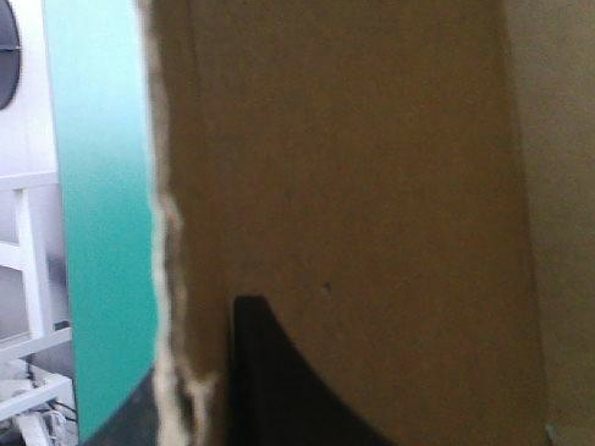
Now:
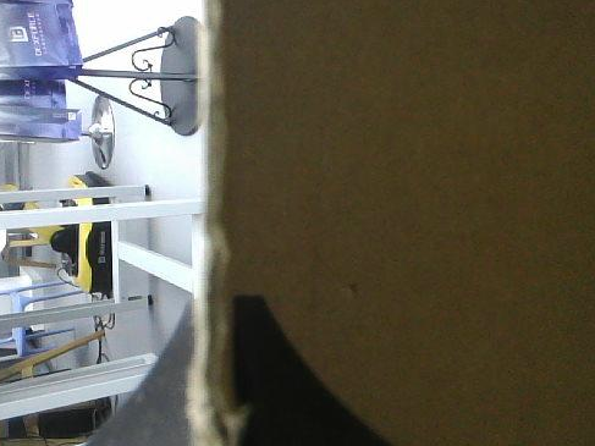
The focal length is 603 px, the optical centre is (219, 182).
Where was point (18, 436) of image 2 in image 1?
out of view
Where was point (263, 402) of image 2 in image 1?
on the gripper
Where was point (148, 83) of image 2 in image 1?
out of view
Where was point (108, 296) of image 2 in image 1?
out of view
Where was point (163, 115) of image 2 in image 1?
out of view
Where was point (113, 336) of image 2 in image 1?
out of view
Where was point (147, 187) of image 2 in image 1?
out of view
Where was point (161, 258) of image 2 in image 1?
out of view
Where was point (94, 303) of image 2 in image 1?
out of view
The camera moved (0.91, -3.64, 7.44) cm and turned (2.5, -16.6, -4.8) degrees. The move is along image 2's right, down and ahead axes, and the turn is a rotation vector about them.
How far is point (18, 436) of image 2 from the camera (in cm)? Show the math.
Match in image 1: out of view, so can't triangulate
Depth by eye ≈ 350.0 cm
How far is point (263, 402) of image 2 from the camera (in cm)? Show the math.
Match in image 1: it moves with the camera, so can't triangulate
Depth by eye ≈ 7.9 cm
